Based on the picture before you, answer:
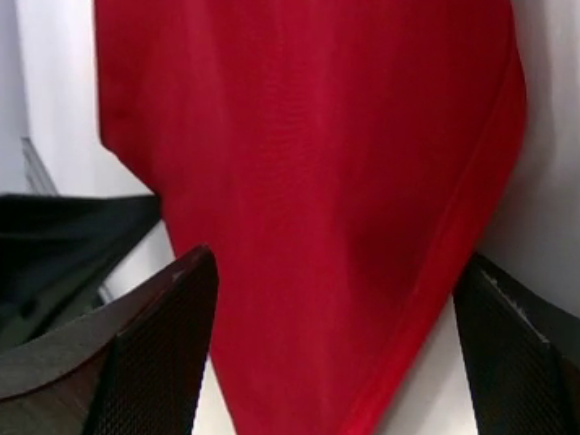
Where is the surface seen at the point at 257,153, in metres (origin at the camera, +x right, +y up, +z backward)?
(-0.010, 0.021, -0.212)

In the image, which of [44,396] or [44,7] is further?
[44,7]

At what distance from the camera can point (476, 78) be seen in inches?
4.89

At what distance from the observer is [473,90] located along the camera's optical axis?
4.93 inches

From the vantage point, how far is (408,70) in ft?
0.448

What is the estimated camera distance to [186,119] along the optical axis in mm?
274

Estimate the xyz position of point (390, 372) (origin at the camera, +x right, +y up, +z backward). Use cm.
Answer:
(2.7, -4.1, -16.7)

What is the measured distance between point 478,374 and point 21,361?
0.084m

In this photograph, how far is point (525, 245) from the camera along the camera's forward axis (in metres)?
0.130

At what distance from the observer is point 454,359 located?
0.159 m

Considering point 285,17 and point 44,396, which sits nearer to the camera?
point 44,396

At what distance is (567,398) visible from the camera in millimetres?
75

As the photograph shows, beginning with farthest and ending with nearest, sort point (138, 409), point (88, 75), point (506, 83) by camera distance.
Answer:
1. point (88, 75)
2. point (506, 83)
3. point (138, 409)

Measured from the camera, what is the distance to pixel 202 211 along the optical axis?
0.272 meters

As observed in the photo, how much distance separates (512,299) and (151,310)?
61mm

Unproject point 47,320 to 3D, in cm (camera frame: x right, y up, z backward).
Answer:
(-11.0, -4.7, -30.3)

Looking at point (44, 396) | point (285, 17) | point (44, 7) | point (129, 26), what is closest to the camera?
point (44, 396)

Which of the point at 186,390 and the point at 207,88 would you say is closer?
the point at 186,390

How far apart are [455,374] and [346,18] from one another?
0.092 meters

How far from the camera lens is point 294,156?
7.43 inches

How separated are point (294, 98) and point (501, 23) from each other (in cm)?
7.5

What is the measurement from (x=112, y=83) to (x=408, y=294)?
8.95 inches
